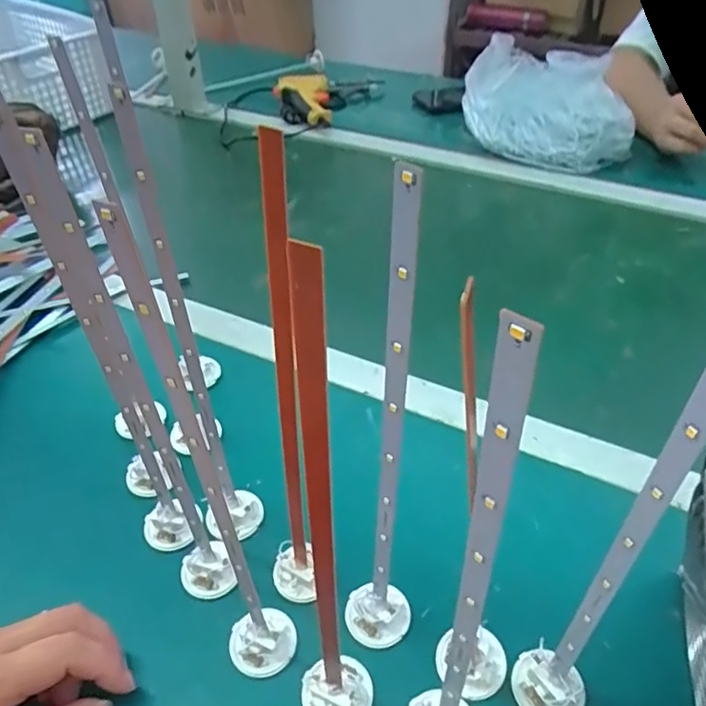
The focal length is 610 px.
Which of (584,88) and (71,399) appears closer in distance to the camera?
(71,399)

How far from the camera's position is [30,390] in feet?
1.722

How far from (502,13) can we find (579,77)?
1036mm

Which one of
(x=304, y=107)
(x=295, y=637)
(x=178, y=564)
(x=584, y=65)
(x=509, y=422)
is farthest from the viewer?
(x=304, y=107)

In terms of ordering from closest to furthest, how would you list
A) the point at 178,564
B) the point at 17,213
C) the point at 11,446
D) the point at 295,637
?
the point at 295,637, the point at 178,564, the point at 11,446, the point at 17,213

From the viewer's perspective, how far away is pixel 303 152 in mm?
850

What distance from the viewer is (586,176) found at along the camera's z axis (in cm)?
78.5

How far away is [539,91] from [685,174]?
0.236 meters

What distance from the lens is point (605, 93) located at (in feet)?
2.462

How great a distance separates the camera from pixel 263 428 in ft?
1.600

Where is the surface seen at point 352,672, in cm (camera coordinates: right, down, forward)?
(0.0, 17.9, 34.2)

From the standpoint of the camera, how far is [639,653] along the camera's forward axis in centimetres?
35.5

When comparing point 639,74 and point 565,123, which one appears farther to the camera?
point 639,74

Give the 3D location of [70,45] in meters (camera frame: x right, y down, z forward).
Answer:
(-0.387, -0.422, 0.833)

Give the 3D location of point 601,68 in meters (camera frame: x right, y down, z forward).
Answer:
(0.302, -0.345, 0.738)

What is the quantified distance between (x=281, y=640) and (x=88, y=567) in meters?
0.162

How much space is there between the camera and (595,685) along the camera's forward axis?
0.342 meters

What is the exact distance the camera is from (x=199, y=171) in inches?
38.12

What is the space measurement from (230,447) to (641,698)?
0.314 m

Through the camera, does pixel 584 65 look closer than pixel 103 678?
No

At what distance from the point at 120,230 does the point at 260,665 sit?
0.917 ft

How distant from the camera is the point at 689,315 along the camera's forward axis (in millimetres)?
605

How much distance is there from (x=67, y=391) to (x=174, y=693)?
0.913 ft
